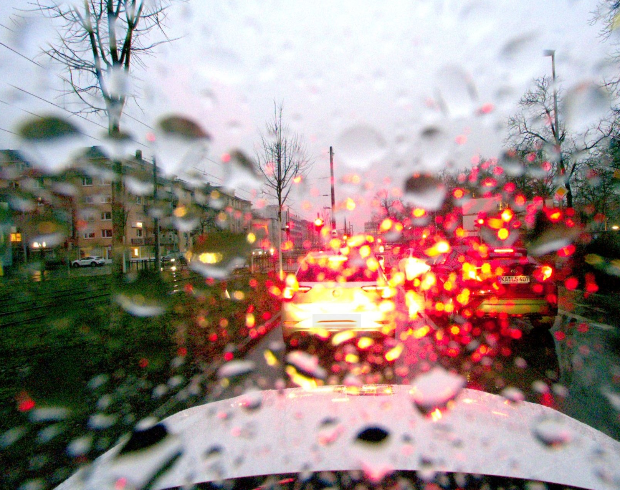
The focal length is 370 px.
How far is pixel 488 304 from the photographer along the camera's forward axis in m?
5.74

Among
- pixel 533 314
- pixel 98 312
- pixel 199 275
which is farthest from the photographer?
pixel 199 275

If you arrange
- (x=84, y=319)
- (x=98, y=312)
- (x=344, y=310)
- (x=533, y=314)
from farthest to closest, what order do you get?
1. (x=98, y=312)
2. (x=84, y=319)
3. (x=533, y=314)
4. (x=344, y=310)

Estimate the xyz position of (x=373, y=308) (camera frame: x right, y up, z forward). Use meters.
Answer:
(0.94, -0.88, 5.19)

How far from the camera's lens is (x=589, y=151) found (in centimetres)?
1216

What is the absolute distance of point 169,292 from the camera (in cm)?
1329

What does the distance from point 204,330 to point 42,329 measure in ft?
11.9

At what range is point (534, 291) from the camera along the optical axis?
5634 mm

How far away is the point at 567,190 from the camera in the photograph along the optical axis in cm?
1275

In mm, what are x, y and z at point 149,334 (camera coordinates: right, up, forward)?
(-2693, -1521, 6854)

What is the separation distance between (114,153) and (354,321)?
3.88 m

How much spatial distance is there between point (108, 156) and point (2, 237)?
4287cm

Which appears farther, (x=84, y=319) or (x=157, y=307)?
(x=157, y=307)

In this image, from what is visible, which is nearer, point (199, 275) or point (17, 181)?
point (199, 275)

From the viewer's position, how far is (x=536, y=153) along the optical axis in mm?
13163

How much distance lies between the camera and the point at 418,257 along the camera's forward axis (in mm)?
13395

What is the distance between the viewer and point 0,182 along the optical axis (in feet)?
215

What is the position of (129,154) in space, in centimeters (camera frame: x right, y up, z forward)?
(-238, 120, 540)

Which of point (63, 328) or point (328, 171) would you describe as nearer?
point (63, 328)

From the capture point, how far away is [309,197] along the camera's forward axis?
31.8 meters

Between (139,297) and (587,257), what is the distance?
14.4 metres

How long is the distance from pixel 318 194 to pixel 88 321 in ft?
81.2

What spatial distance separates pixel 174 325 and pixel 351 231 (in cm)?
2531
